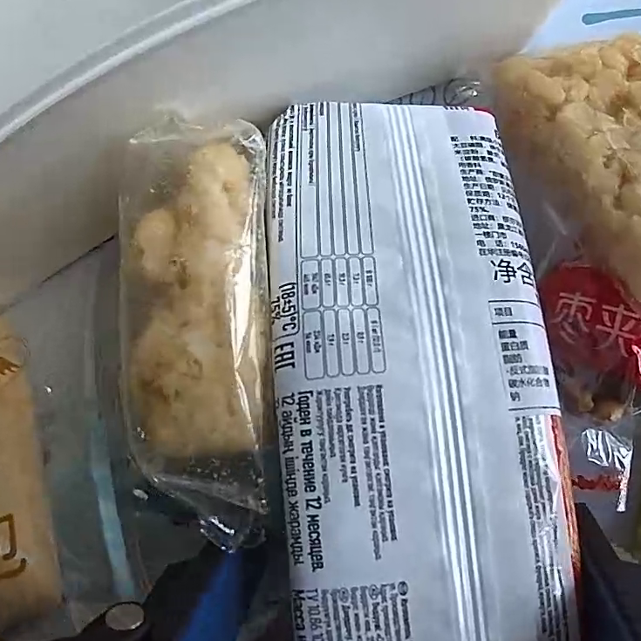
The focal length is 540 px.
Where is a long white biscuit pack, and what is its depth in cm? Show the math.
Position in the image: (414, 414)
Endpoints: (280, 452), (559, 428)
Span in the image = sqrt((559 - 280)^2 + (452 - 428)^2) = 280 px
True span ≈ 5.3 cm
Distance = focal length * true span / span in the image = 540 * 5.3 / 280 = 10.2 cm
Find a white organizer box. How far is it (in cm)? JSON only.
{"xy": [196, 57], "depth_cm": 8.4}
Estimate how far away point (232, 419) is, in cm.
9.8
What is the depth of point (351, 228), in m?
0.11
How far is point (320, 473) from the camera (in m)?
0.09
